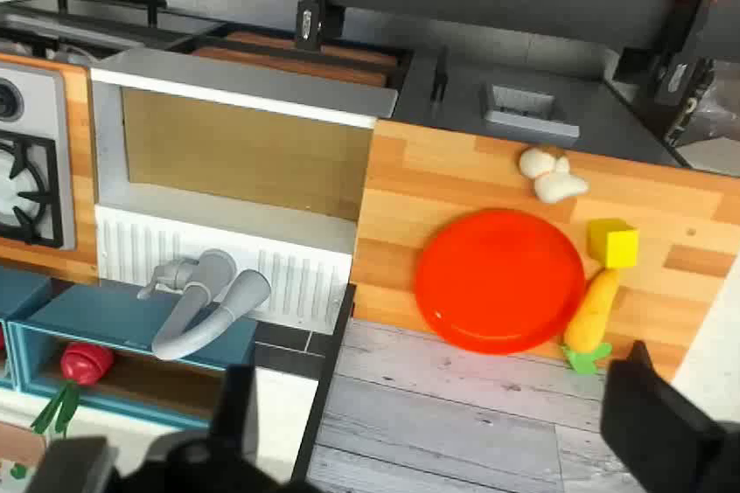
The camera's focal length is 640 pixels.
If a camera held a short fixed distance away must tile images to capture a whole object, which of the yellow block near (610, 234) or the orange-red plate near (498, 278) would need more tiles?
the orange-red plate

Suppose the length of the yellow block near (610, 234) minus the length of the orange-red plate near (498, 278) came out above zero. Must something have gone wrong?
yes

